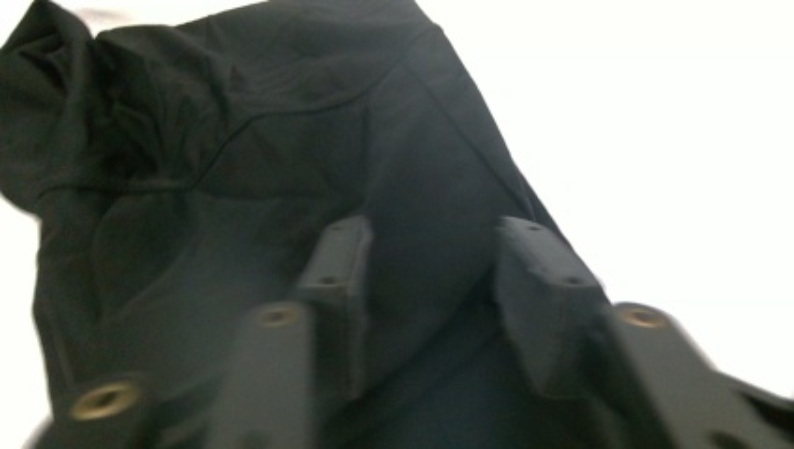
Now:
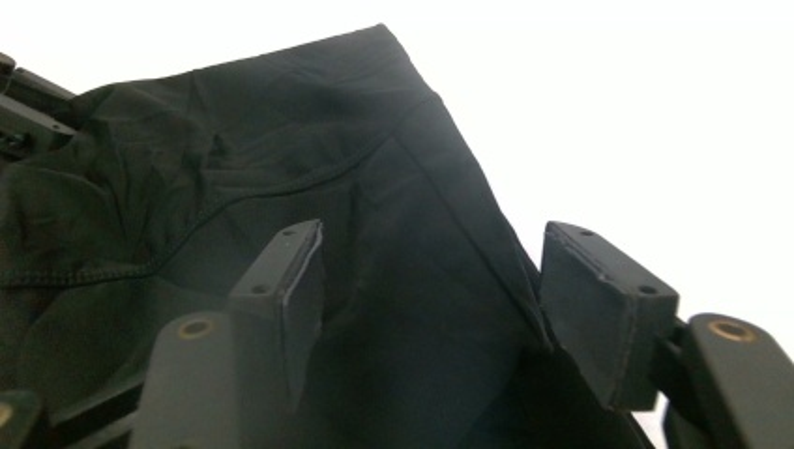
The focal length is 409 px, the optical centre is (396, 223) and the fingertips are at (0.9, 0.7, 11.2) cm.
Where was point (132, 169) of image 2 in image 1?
[167, 98]
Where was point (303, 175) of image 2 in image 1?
[319, 100]
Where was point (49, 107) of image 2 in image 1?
[73, 46]
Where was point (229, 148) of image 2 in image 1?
[248, 78]
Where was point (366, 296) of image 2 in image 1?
[380, 193]
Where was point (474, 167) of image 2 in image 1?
[472, 86]
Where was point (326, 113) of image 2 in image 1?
[337, 46]
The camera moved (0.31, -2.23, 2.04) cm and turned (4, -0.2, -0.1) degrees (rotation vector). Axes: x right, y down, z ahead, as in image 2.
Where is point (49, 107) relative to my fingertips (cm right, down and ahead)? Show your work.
Same point in image 1: (73, 46)
Lens distortion: small
Without the rotation = (73, 46) rotated by (-4, 0.2, 0.1) degrees = (84, 79)
Shift in x = 84 - 49 = 35 px
Pixels from centre = 84 - 396 = -312 px
Depth = (focal length * move right - pixels from centre * move ahead) / shift = (409 * 0.31 - (-312) * 2.04) / 35 = (126.79 - (-636.48)) / 35 = 763.27 / 35 = 21.8 cm
Right of the camera: about -18.7 cm
Down from the camera: about -6.3 cm
From the fingertips = (right, down, depth) - fingertips = (-18.7, -6.3, 21.8) - (0.9, 0.7, 11.2) = (-19.6, -7.0, 10.6) cm
Between the fingers? no
